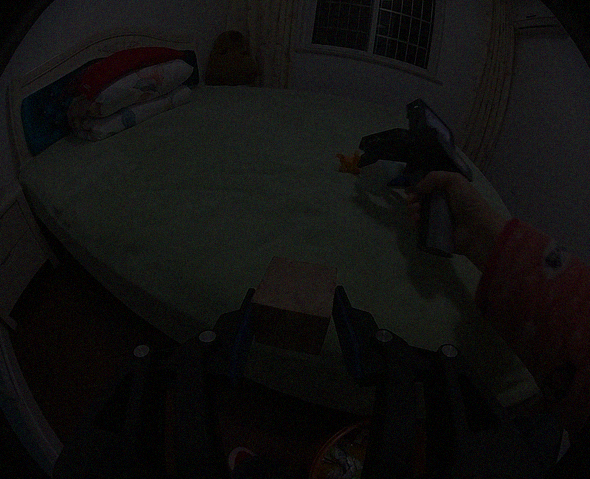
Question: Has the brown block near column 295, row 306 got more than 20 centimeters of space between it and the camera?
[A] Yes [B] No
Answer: B

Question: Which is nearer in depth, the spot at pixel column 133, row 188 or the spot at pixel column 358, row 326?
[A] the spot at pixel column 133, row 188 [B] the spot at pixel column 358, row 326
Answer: B

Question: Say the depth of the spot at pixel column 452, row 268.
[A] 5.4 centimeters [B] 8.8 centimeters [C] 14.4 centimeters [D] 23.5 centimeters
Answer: D

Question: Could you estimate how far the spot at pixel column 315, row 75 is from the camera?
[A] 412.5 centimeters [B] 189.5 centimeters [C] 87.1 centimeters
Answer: B

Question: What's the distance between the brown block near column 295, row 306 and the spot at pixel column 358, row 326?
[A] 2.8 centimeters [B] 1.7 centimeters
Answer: A

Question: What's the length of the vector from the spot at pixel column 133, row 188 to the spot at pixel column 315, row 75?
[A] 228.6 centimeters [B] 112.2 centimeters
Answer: A

